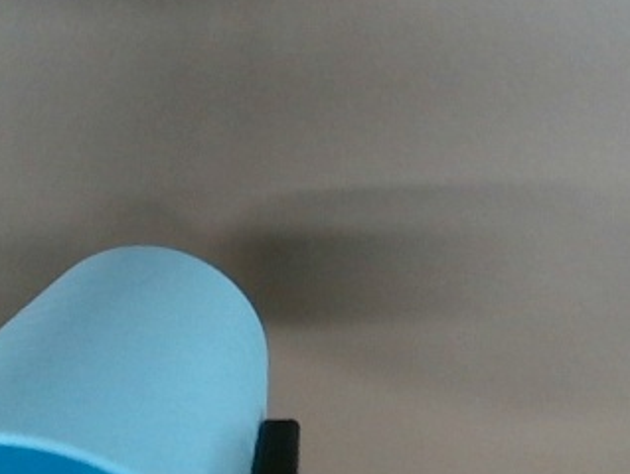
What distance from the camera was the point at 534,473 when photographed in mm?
264

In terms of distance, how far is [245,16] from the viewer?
0.653ft

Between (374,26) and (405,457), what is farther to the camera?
(405,457)

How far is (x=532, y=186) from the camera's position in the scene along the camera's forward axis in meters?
0.217

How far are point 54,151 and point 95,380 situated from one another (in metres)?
0.115

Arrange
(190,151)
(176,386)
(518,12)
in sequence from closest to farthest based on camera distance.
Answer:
(176,386) < (518,12) < (190,151)

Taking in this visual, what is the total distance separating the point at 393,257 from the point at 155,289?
0.092 meters

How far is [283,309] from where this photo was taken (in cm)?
24.0

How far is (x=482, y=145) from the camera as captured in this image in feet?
0.696

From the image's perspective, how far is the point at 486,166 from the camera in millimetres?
215

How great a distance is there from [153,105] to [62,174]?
0.036 m

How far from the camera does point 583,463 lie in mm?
261

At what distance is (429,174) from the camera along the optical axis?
0.712ft

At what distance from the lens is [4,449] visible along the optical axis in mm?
176

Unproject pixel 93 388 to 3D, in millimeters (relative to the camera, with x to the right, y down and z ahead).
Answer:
(-35, 23, 121)

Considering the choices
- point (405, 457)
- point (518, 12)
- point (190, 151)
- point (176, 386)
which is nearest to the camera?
point (176, 386)

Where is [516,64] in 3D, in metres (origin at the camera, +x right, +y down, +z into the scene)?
(0.054, -0.046, 0.201)

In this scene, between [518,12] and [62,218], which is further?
[62,218]

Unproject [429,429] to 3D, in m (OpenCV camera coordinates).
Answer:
(0.038, 0.063, 0.258)

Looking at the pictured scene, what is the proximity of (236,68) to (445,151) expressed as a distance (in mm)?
62

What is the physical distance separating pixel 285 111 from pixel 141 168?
0.151 feet

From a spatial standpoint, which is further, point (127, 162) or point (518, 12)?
point (127, 162)

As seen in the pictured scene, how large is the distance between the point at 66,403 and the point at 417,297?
0.138m
